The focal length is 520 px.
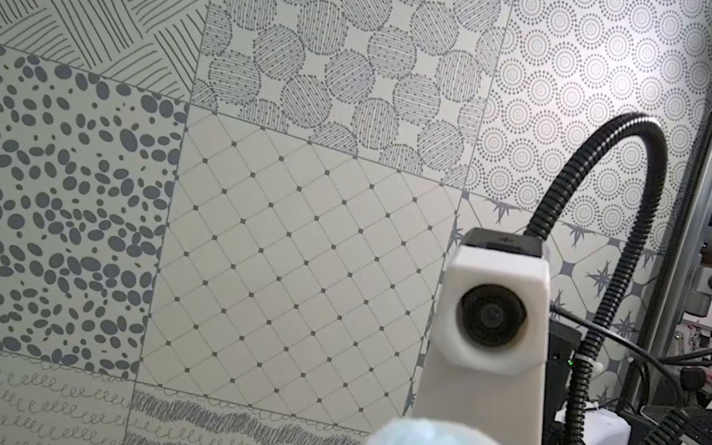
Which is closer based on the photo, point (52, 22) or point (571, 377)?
point (571, 377)

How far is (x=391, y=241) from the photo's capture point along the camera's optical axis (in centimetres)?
69.9

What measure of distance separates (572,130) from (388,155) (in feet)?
0.84

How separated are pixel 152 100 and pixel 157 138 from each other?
0.137ft

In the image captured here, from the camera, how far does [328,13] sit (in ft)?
2.28

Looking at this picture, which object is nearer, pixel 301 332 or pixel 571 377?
pixel 571 377

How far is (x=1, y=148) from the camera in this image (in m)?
0.70

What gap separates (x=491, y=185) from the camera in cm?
70.1

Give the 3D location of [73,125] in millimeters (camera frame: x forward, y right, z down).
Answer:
(700, -333, -102)

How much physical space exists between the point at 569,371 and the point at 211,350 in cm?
56.3

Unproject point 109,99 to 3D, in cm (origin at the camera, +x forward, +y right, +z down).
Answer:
(69.8, -29.0, -13.1)

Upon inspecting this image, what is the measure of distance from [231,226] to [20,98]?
0.901ft

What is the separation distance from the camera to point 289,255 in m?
0.70

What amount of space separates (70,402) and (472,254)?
0.71 meters

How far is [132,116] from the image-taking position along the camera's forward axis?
0.70 metres

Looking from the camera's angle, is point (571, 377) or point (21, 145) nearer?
point (571, 377)

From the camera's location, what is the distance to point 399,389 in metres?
0.70

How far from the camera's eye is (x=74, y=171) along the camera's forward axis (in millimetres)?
700

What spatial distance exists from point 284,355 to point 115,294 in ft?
0.73

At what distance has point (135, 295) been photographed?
27.59 inches

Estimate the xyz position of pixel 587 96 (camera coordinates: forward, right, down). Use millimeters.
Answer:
(704, 320, -160)
